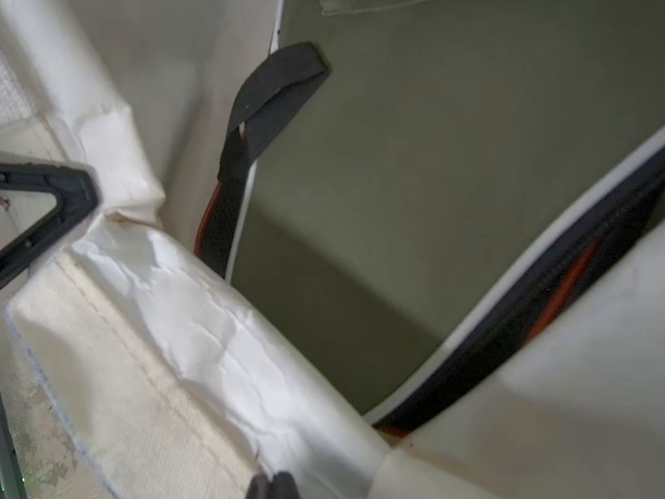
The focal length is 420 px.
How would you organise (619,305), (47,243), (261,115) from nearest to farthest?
(619,305) < (47,243) < (261,115)

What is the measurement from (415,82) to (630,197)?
73 mm

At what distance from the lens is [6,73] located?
0.127 meters

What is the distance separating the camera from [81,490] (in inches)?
9.62

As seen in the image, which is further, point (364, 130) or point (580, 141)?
point (364, 130)

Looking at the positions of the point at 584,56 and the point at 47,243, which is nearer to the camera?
the point at 584,56

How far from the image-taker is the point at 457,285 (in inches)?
5.02

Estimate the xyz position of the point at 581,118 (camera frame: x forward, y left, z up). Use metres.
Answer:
(0.125, -0.066, 0.033)

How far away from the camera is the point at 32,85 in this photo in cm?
13.8

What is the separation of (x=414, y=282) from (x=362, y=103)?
0.230ft

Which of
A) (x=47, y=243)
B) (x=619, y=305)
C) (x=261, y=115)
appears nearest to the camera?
(x=619, y=305)

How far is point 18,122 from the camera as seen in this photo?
0.141 meters

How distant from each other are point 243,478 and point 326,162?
108 millimetres

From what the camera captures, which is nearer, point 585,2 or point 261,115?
point 585,2

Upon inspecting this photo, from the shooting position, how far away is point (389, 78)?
6.35 inches

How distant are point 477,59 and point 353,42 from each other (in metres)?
0.053

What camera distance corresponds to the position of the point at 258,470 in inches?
4.68

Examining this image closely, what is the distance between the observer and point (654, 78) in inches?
4.73

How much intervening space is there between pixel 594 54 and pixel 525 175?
35 millimetres

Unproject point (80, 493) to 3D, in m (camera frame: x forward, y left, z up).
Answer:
(0.243, 0.164, -0.148)

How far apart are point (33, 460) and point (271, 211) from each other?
26.5 cm

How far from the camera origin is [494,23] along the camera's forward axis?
0.477ft

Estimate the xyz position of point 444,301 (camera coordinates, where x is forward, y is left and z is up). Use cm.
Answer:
(12.8, -3.2, -1.4)
